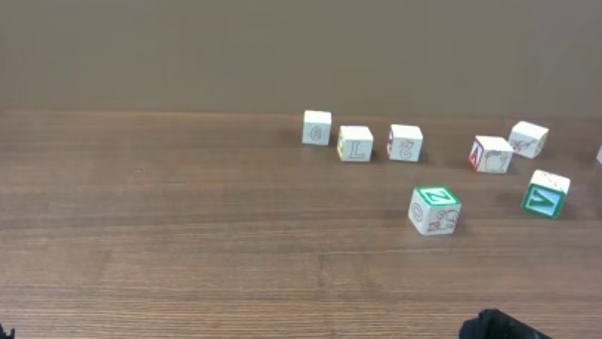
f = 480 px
more distant: the spot at pixel (329, 94) or the spot at pixel (472, 259): spot at pixel (329, 94)
the spot at pixel (441, 116) depth from viewpoint (centimeters): 66.9
range to the spot at pixel (55, 108) (centimeters): 58.6
dist the spot at pixel (472, 259) to the spot at pixel (55, 108) (centimeters): 51.1
